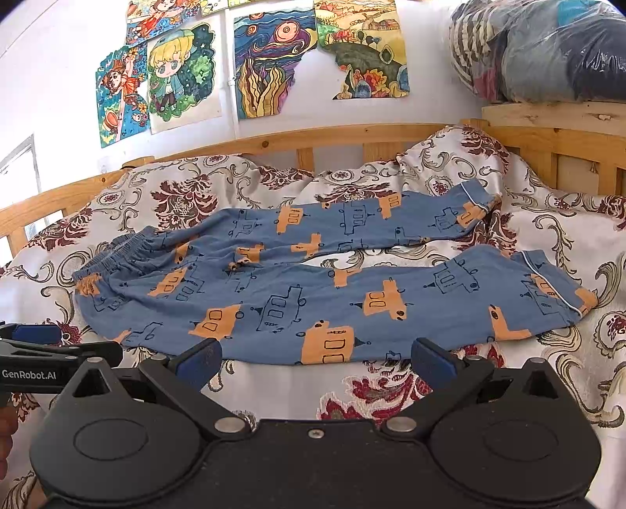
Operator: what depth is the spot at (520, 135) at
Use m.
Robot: approximately 0.524 m
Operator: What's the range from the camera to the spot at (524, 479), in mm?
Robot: approximately 32 mm
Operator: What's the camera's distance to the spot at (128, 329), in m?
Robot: approximately 0.278 m
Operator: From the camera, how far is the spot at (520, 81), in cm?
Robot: approximately 41.3 cm
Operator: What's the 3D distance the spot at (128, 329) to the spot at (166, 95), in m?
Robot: approximately 0.832 m
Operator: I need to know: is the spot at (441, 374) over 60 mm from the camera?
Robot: yes
